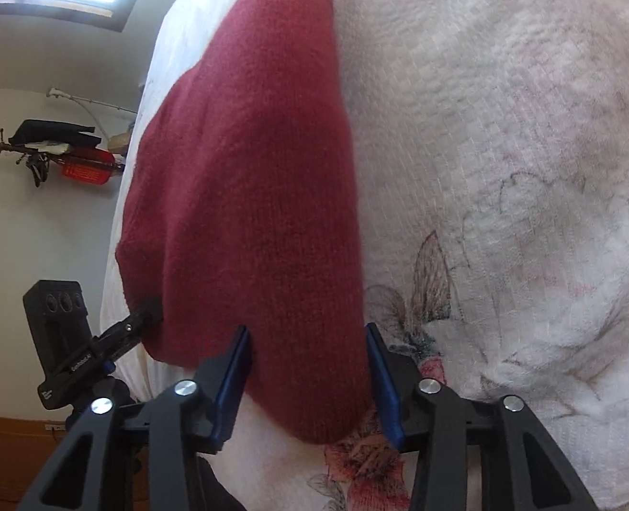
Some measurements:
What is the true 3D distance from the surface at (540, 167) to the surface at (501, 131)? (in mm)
~17 millimeters
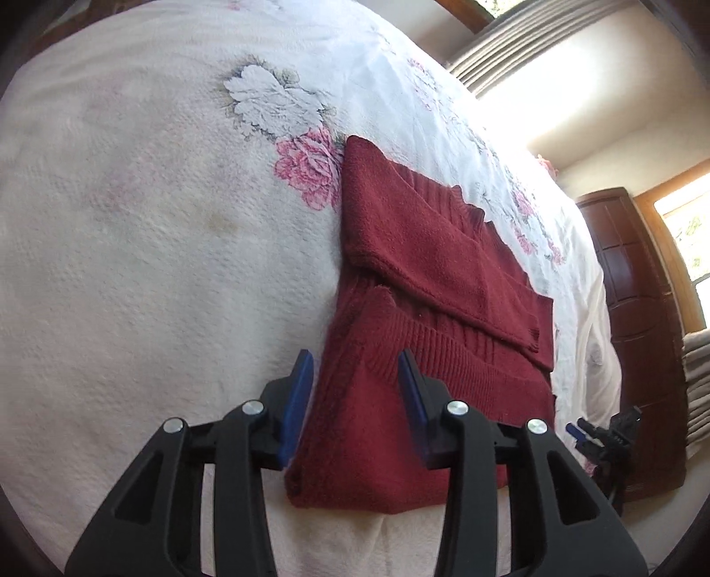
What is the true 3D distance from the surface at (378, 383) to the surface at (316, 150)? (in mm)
~227 millimeters
